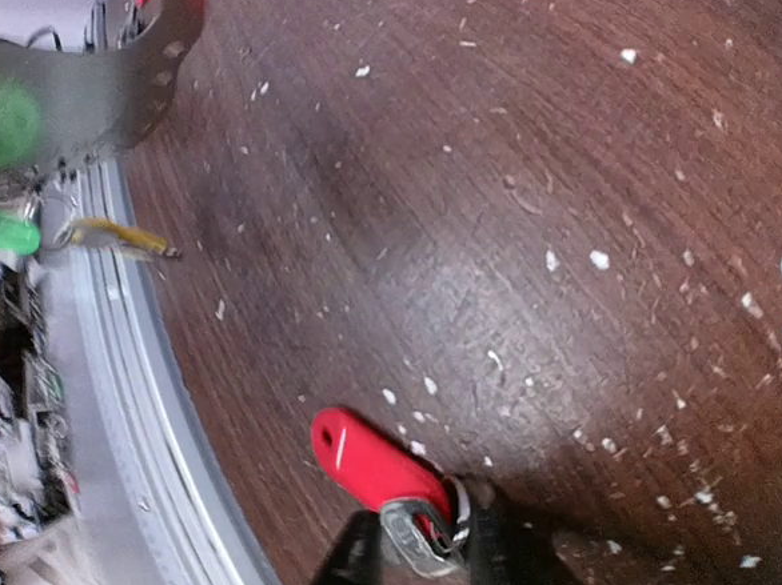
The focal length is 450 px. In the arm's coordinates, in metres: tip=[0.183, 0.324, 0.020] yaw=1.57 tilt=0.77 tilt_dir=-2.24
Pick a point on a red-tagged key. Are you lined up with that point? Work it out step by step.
Red-tagged key: at (368, 467)
Where the gripper would land if lowered vertically: (439, 521)
Offset right in the picture ≈ -0.022 m
Offset up in the picture ≈ 0.010 m
Picture right, in the arm's axes = (cos(yaw), sin(yaw)) = (cos(1.57), sin(1.57)) = (0.001, 1.000)
Picture up, in the arm's axes = (-sin(yaw), cos(yaw)) = (-1.000, 0.001)
Move = offset right × picture right + offset up × picture up = -0.022 × (0.001, 1.000) + 0.010 × (-1.000, 0.001) = (-0.010, -0.022) m
Goal = tip + move = (0.183, 0.324) + (-0.010, -0.022) = (0.173, 0.302) m
Distance to move = √((-0.010)² + (-0.022)²) = 0.024 m
Lined up (within 0.02 m)? 0.024 ≥ 0.02, so no
